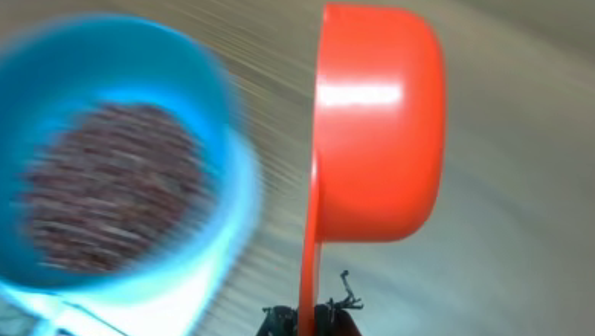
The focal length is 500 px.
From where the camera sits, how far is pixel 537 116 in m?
0.391

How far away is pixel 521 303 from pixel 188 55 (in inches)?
10.86

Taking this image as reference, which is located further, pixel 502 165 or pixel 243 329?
pixel 502 165

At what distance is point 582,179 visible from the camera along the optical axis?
14.52 inches

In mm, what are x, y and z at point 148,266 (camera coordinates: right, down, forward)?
(-88, 58, 302)

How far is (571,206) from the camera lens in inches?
14.21

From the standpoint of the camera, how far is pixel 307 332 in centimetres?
8.1

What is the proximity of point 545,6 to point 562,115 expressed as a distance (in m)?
0.111

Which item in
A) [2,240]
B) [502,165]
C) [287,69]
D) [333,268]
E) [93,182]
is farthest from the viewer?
[287,69]

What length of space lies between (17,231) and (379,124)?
0.282m

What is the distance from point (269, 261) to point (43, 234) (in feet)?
0.472

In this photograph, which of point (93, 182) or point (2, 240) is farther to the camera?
point (93, 182)

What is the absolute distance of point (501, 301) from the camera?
13.23 inches

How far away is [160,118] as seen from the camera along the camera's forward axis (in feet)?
1.138

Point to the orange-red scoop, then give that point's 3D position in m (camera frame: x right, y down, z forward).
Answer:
[376,122], at (0.016, -0.009, 0.102)

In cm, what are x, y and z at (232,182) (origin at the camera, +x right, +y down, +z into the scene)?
(-4.0, 0.9, 31.4)

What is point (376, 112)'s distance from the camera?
102 mm

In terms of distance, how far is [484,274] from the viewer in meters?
0.344
